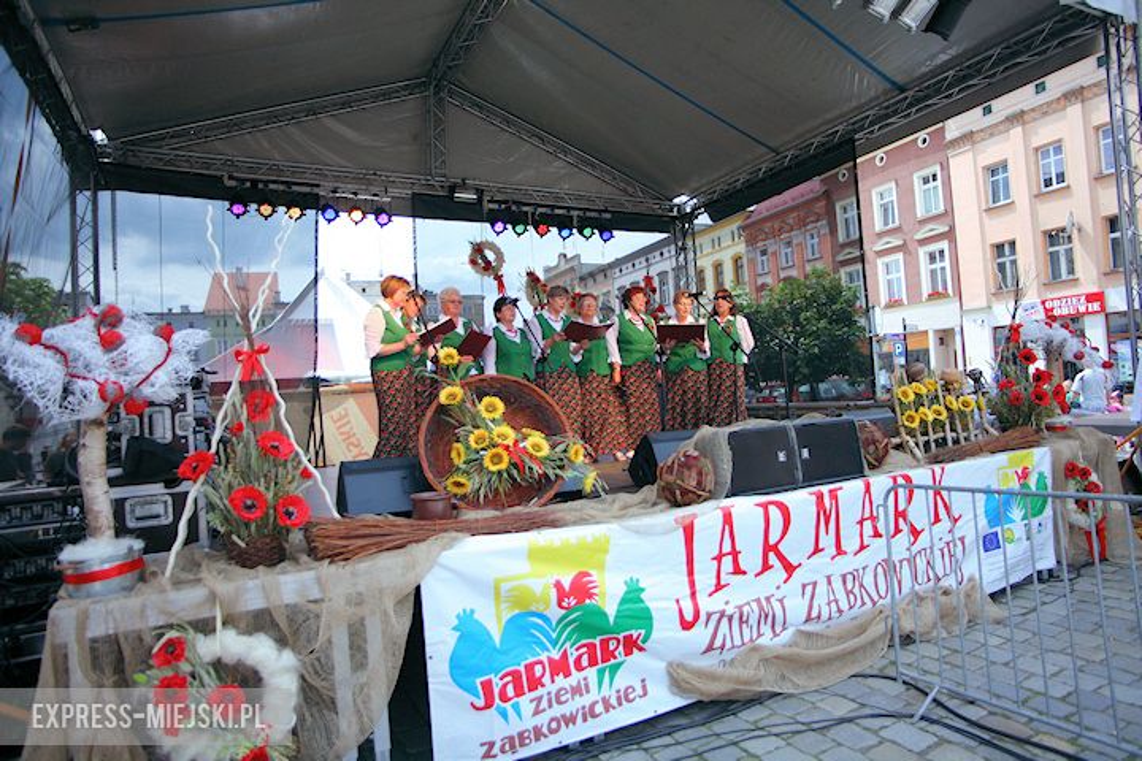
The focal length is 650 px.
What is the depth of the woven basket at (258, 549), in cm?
201.4
